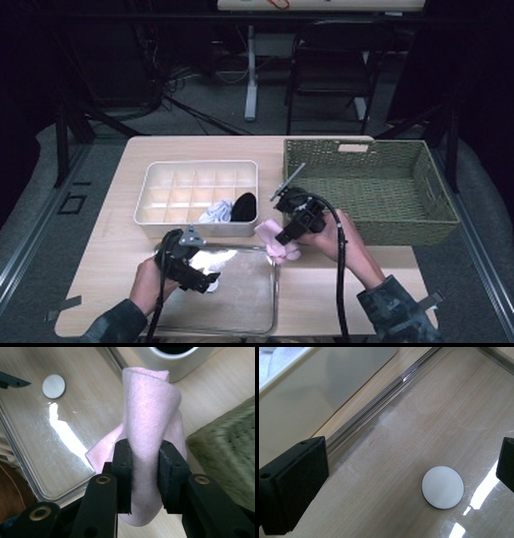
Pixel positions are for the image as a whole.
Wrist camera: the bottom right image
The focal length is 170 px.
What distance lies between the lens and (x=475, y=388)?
0.172m

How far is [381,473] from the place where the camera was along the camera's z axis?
0.157 m

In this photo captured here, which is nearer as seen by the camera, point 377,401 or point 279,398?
point 279,398

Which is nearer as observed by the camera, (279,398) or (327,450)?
(279,398)

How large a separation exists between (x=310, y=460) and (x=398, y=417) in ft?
0.353

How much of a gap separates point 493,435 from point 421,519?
10.3 cm

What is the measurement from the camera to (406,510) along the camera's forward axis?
0.477 feet

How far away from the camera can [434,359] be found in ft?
0.611

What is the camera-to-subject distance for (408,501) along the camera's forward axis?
0.484 feet

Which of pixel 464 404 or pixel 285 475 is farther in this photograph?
pixel 464 404

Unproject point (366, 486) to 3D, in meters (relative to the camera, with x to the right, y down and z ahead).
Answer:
(-0.018, 0.039, 0.154)

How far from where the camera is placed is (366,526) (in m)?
0.145

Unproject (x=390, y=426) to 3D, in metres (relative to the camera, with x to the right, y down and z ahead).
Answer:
(0.004, -0.016, 0.169)

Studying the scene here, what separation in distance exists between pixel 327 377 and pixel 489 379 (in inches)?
6.29

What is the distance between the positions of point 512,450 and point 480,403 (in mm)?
113

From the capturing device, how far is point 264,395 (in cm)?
10.2

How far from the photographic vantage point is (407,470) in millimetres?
155
